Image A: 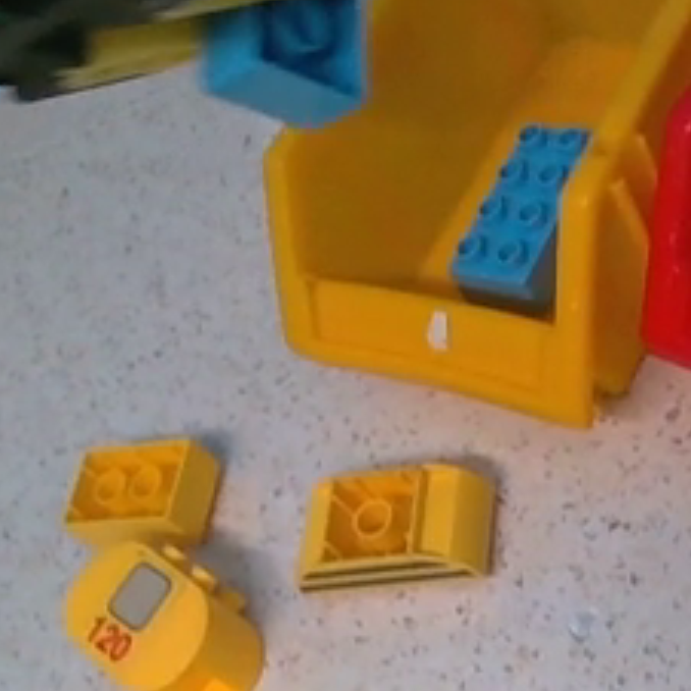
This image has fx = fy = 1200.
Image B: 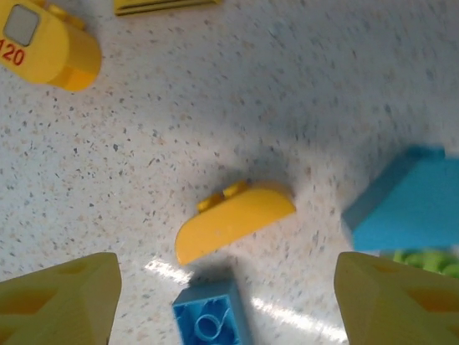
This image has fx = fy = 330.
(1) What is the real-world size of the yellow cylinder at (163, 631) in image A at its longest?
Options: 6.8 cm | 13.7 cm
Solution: 6.8 cm
